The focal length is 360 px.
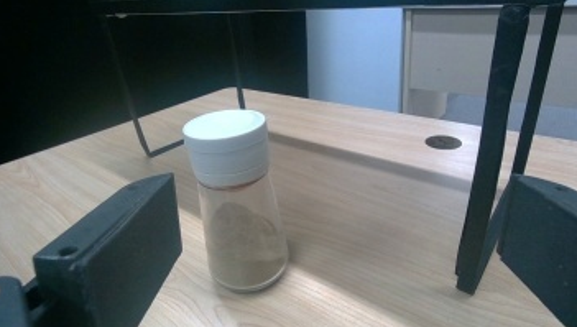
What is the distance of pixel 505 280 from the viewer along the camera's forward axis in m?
0.317

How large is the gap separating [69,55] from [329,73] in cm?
138.1

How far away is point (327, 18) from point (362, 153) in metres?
1.564

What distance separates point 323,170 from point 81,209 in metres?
0.354

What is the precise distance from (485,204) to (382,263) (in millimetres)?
132

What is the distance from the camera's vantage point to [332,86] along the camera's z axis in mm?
2097

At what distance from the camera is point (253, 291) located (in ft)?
1.116

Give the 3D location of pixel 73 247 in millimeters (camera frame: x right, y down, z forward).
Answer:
(-37, 14, 63)

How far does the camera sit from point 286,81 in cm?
195.8

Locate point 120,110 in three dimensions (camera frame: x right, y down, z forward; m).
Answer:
(-0.518, -0.163, 1.133)

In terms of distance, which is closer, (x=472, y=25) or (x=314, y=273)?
(x=314, y=273)

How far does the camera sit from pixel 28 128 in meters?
0.962

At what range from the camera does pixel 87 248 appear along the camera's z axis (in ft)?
0.206

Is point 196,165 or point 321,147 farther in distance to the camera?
point 321,147

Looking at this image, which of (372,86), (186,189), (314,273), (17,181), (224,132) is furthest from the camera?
(372,86)

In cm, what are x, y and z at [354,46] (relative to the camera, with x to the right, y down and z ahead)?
(35.5, -62.6, 189.9)

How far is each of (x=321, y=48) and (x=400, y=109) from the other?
583 millimetres

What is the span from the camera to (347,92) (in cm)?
203.8

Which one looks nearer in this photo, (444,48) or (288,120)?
(288,120)

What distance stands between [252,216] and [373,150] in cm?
35.4

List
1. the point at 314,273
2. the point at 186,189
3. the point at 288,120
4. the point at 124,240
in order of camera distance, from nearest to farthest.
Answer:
1. the point at 124,240
2. the point at 314,273
3. the point at 186,189
4. the point at 288,120

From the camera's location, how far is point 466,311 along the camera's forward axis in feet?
0.957

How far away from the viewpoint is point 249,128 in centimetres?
28.3
